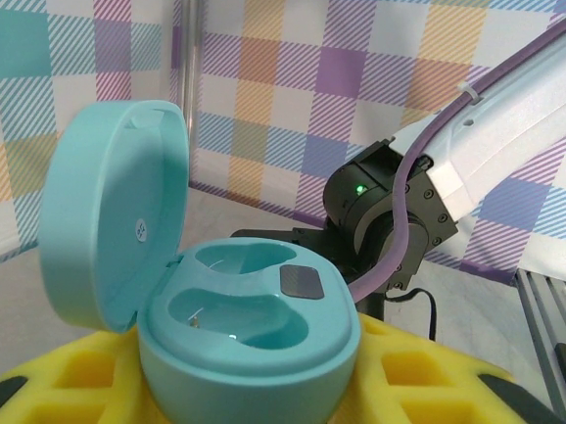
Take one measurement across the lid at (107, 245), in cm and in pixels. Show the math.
Actual span: about 3.7 cm
Endpoints: (95, 328), (128, 102)
Apparent span = sqrt((128 - 95)^2 + (328 - 102)^2) = 228 px
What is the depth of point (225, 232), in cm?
71.3
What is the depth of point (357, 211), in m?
0.246
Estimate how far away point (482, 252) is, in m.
0.724
